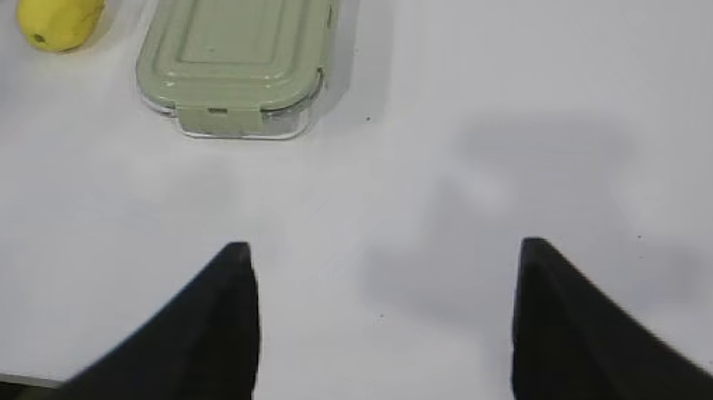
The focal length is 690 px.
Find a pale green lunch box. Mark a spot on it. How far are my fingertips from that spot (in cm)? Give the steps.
Where the fingertips would meet: at (381, 287), depth: about 12.1 cm
Pale green lunch box: at (236, 49), depth: about 37.9 cm
Ahead = object depth - fingertip depth = 37.9 - 12.1 = 25.8 cm
Right of the fingertips: about -8.2 cm
Down from the fingertips: about -7.7 cm
Total distance = sqrt(ahead^2 + right^2 + down^2) = sqrt(25.8^2 + (-8.2)^2 + (-7.7)^2) = 28.1 cm
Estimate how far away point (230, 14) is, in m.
0.395
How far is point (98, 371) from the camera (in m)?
0.079
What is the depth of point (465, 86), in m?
0.440
